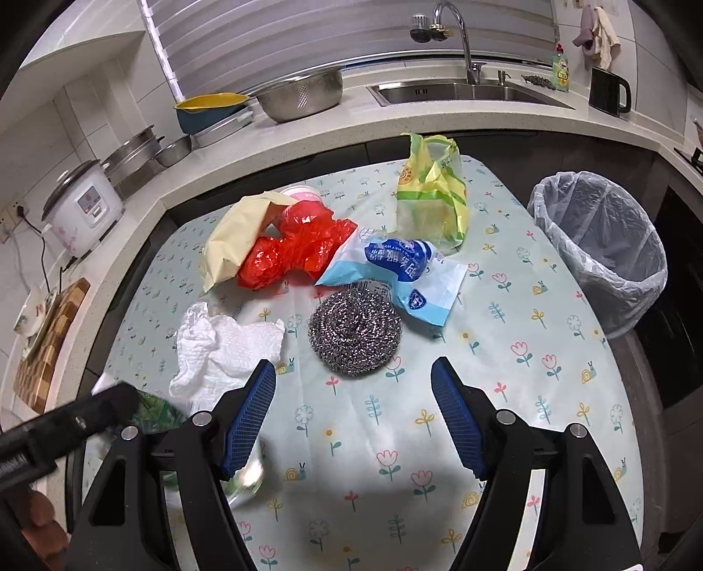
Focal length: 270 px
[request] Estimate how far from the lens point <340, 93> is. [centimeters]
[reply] 58.5
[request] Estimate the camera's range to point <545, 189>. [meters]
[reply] 0.318
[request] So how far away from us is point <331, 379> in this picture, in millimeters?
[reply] 222
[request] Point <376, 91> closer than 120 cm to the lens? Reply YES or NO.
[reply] YES.
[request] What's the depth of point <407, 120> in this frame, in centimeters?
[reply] 43.4
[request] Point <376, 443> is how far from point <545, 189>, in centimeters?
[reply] 41.3
